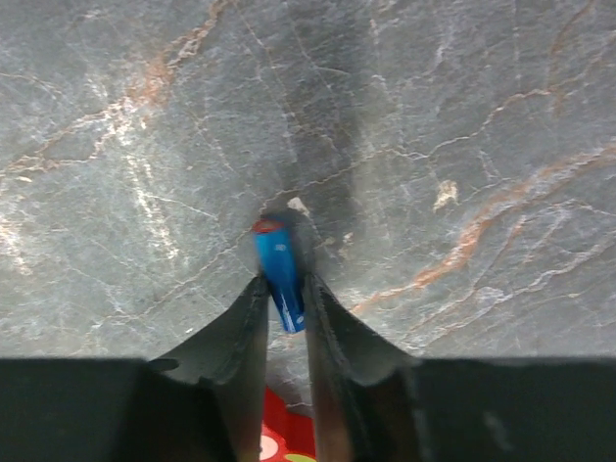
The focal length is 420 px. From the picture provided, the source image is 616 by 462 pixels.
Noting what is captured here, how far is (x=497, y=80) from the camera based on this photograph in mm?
121

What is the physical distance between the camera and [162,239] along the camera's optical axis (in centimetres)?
14.0

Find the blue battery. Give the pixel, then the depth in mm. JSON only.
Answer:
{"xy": [278, 259], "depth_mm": 136}

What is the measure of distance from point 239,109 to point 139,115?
0.095 feet

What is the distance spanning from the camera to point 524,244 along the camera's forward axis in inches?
5.89

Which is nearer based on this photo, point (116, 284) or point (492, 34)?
point (492, 34)

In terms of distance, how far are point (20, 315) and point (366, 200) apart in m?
0.135

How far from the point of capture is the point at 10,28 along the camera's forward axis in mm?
107

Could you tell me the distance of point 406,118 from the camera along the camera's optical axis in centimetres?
12.5

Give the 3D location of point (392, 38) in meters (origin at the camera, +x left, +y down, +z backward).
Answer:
(-0.022, -0.051, -0.114)

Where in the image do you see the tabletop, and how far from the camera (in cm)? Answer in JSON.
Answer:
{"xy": [513, 144], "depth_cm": 13.1}

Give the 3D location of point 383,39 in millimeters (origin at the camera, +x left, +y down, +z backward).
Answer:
(-20, -51, -114)

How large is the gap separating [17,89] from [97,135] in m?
0.024

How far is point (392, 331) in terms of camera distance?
16.7 cm

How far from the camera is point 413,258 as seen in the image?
150 millimetres

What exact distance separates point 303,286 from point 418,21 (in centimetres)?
8.9

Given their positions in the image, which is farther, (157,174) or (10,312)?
(10,312)

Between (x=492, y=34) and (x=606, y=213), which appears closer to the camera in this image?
(x=492, y=34)

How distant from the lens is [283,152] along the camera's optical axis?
0.128 meters
